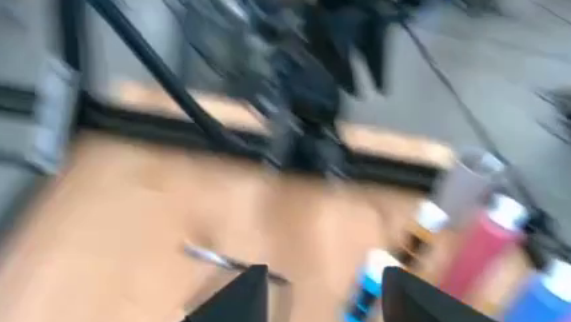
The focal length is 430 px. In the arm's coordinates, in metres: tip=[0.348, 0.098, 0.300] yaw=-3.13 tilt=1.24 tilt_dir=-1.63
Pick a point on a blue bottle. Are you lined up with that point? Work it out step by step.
Blue bottle: pixel (547, 302)
Spot straight below the gripper: below the picture
Offset right in the picture ≈ 0.279 m
Offset up in the picture ≈ 0.186 m
Picture right, in the arm's axes = (cos(yaw), sin(yaw)) = (cos(-3.13), sin(-3.13)) = (-1.000, -0.012)
Picture up, in the arm's axes = (-sin(yaw), cos(yaw)) = (0.012, -1.000)
Move = offset right * picture right + offset up * picture up = 0.279 * (-1.000, -0.012) + 0.186 * (0.012, -1.000) = (-0.277, -0.189) m
Target = tip + move = (0.348, 0.098) + (-0.277, -0.189) = (0.071, -0.091) m
Length of the move = sqrt((-0.277)^2 + (-0.189)^2) = 0.335 m
Lined up (within 0.02 m)? 0.335 >= 0.02, so no
